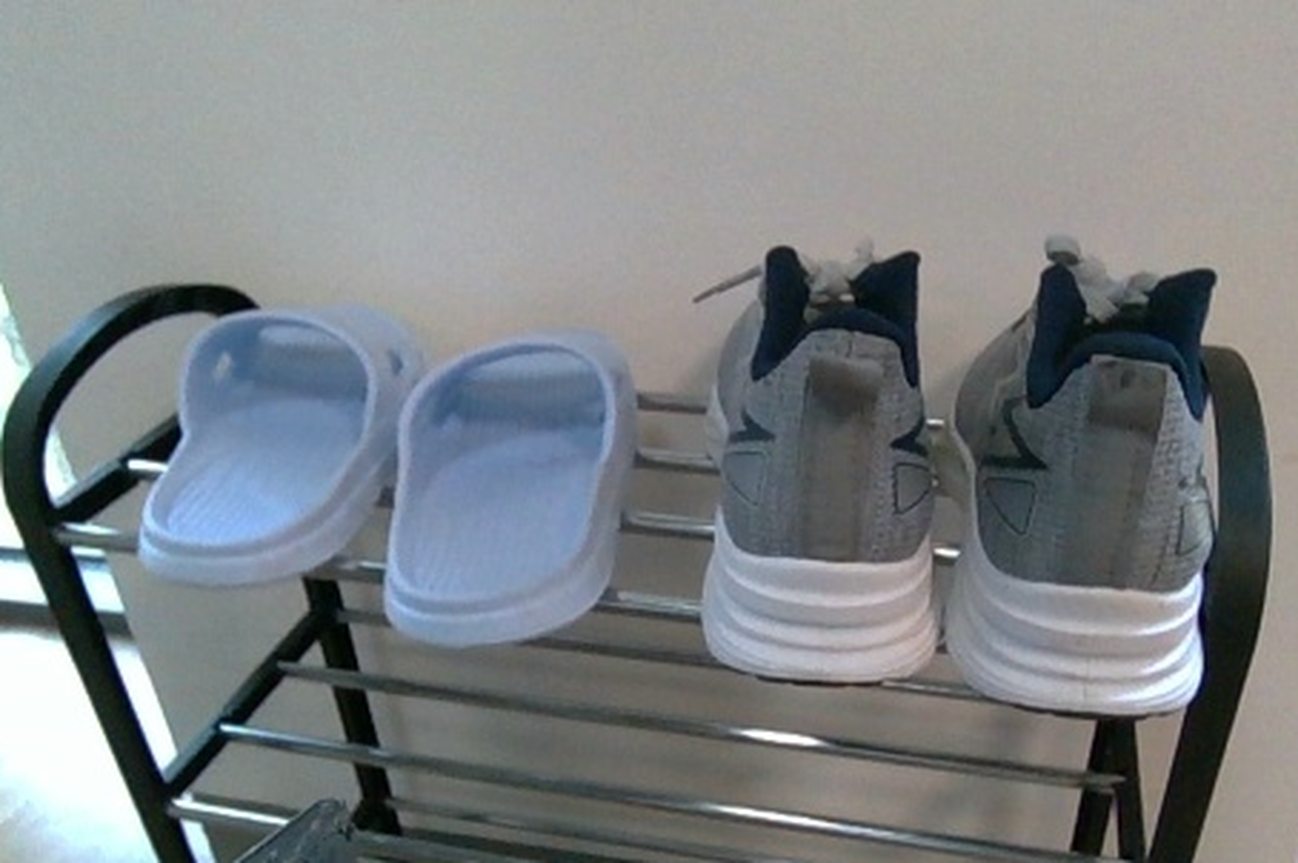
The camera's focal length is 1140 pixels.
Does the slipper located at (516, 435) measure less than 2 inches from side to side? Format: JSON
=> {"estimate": false}
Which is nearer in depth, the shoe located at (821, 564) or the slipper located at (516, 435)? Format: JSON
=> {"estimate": "shoe"}
